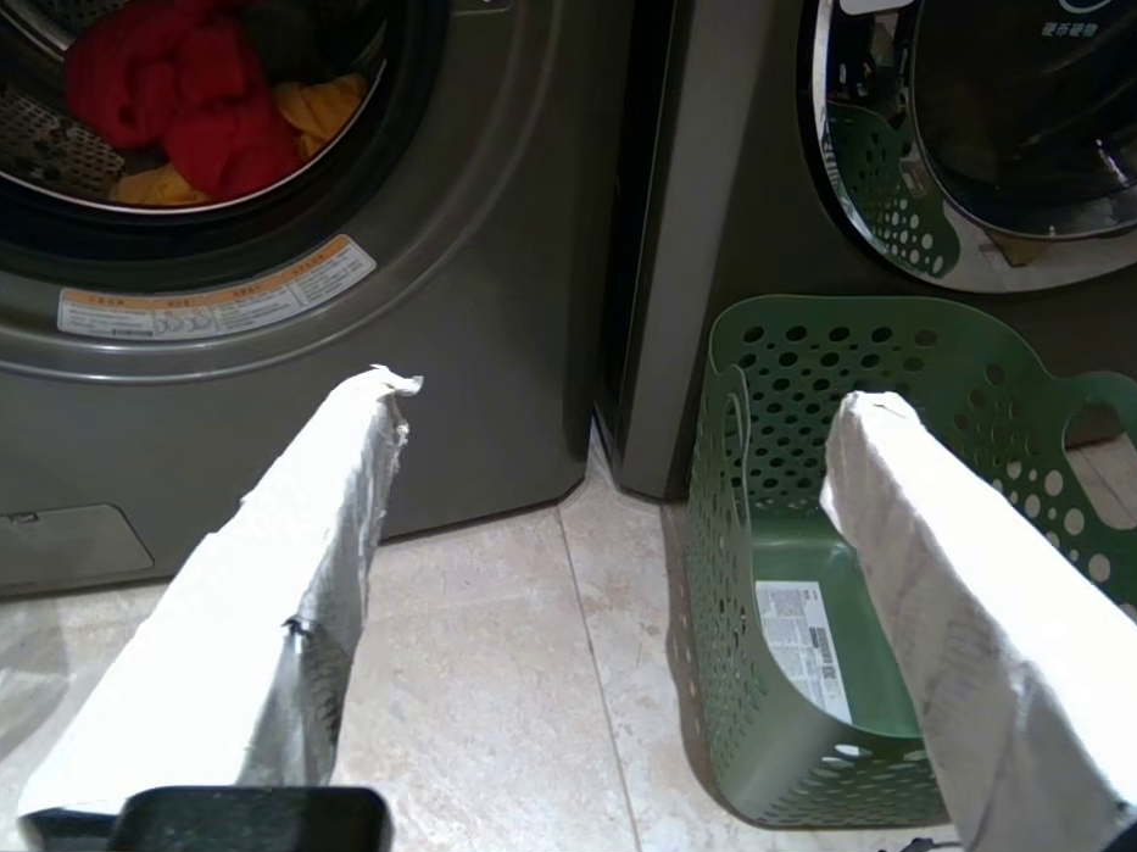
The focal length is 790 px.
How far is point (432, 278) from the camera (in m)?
0.621
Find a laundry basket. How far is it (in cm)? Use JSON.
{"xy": [818, 757], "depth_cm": 51.0}
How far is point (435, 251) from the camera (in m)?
0.609
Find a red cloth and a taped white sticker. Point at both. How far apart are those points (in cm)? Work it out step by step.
Red cloth: pixel (168, 87), depth ≈ 66.5 cm
Taped white sticker: pixel (222, 312), depth ≈ 61.7 cm
Difference in the image plane ≈ 21.0 cm
Depth difference = 66.5 - 61.7 = 4.8 cm
Total distance = √(difference in the image plane² + depth difference²) = √(21.0² + 4.8²) = 21.5 cm
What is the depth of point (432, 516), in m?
0.844
